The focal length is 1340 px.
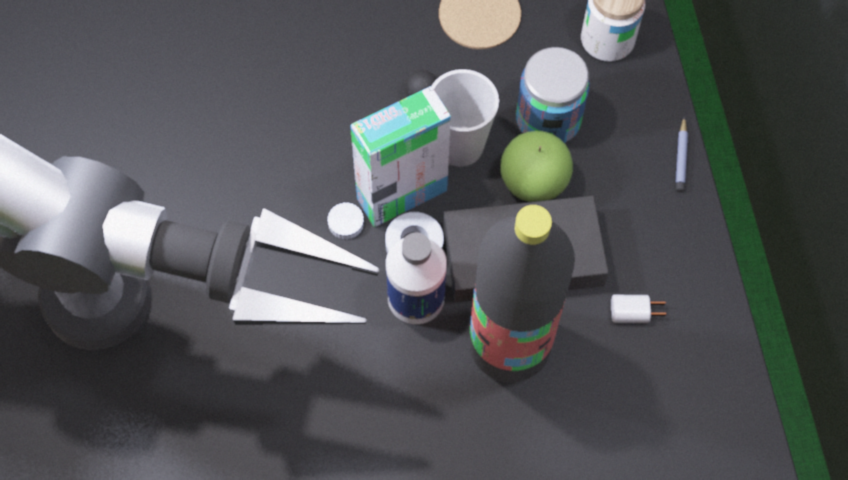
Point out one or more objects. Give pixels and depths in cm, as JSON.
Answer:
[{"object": "jar", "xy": [553, 93], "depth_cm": 144.5}, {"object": "box", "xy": [401, 155], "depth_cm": 137.0}]

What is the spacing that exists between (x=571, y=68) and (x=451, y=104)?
14.0 cm

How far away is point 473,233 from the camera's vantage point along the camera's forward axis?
144.6cm

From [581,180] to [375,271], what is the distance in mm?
385

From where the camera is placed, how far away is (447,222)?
4.761 ft

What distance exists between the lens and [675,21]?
7.993ft

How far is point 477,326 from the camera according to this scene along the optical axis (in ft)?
4.373

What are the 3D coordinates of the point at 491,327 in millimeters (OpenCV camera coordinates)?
(65, 85, 1293)

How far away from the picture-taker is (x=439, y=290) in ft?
4.545

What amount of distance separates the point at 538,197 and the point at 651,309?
0.566 feet

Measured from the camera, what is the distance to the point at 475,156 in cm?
150.6

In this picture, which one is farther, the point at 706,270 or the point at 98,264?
the point at 706,270

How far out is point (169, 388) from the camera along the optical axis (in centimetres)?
141.1

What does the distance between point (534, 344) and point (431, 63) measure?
16.43 inches

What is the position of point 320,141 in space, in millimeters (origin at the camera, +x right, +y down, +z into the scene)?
(-119, -113, 1533)

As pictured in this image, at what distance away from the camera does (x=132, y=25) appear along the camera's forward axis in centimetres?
159.5

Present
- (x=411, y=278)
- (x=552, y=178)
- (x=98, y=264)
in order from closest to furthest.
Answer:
1. (x=98, y=264)
2. (x=411, y=278)
3. (x=552, y=178)

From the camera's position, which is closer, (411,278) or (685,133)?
(411,278)
